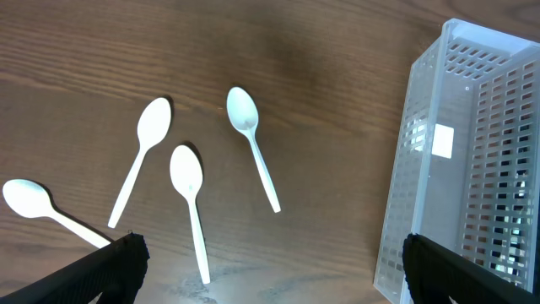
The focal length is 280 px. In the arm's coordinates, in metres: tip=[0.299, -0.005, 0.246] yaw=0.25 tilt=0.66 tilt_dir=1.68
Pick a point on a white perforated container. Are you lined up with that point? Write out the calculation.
White perforated container: at (466, 187)
Going straight down, the gripper lands at: (249, 218)
Offset right in the picture ≈ 0.297 m
Offset up in the picture ≈ 0.043 m
Picture right, in the arm's axes = (cos(yaw), sin(yaw)) = (cos(0.25), sin(0.25)) = (0.969, 0.247)
Picture up, in the arm's axes = (-sin(yaw), cos(yaw)) = (-0.247, 0.969)
Move = offset right × picture right + offset up × picture up = 0.297 × (0.969, 0.247) + 0.043 × (-0.247, 0.969) = (0.277, 0.115) m
New position = tip + move = (0.299, -0.005) + (0.277, 0.115) = (0.576, 0.110) m
Distance to move = √(0.277² + 0.115²) = 0.300 m
Lined up (within 0.02 m)? 0.300 ≥ 0.02, so no
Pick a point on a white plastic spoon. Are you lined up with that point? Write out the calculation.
White plastic spoon: at (27, 198)
Going straight down, the gripper lands at: (249, 218)
Offset right in the picture ≈ -0.265 m
Offset up in the picture ≈ 0.021 m
Picture right, in the arm's axes = (cos(yaw), sin(yaw)) = (cos(0.25), sin(0.25)) = (0.969, 0.247)
Picture up, in the arm's axes = (-sin(yaw), cos(yaw)) = (-0.247, 0.969)
Move = offset right × picture right + offset up × picture up = -0.265 × (0.969, 0.247) + 0.021 × (-0.247, 0.969) = (-0.262, -0.045) m
New position = tip + move = (0.299, -0.005) + (-0.262, -0.045) = (0.037, -0.050) m
Distance to move = √((-0.262)² + (-0.045)²) = 0.266 m
Lined up (within 0.02 m)? 0.266 ≥ 0.02, so no
